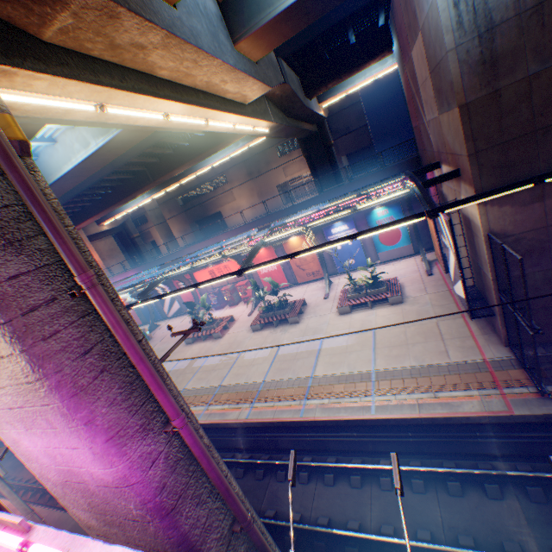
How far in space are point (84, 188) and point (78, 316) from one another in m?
26.2

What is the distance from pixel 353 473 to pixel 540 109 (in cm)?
1296

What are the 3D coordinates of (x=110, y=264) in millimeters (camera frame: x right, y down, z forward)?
(-24237, -1709, 40500)

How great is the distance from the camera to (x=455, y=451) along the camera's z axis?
9.40m

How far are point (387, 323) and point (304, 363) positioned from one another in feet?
17.0

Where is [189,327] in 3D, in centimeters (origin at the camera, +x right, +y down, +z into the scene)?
(-881, 521, 2805)

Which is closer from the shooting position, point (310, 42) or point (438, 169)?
point (438, 169)

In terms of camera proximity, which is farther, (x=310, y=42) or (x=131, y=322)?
(x=310, y=42)

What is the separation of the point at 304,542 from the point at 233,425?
5.60 m

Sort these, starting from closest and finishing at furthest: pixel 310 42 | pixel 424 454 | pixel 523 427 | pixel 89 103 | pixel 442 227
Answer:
pixel 89 103 → pixel 523 427 → pixel 424 454 → pixel 442 227 → pixel 310 42

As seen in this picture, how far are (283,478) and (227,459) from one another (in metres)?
2.93

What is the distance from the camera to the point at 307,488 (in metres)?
10.2

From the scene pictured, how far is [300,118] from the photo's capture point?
844 inches

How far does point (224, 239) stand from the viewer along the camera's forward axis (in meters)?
26.8

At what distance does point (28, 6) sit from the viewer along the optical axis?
449 cm

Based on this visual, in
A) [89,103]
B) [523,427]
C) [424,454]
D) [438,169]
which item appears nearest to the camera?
[89,103]

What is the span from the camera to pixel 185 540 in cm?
434

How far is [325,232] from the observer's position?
23297mm

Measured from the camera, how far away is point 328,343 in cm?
1584

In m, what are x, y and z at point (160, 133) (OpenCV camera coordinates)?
(-8.32, -10.31, 19.94)

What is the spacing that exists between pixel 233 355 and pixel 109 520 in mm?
14321

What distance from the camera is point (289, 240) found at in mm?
24594

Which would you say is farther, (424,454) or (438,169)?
(438,169)
